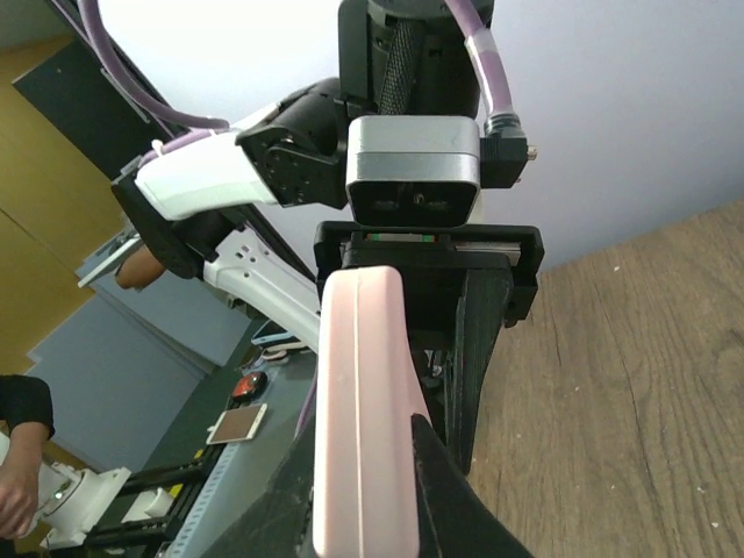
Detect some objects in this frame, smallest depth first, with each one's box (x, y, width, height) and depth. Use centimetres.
white smartphone: [207, 403, 60, 42]; 85.5 cm
red computer mouse: [231, 371, 36, 32]; 92.5 cm

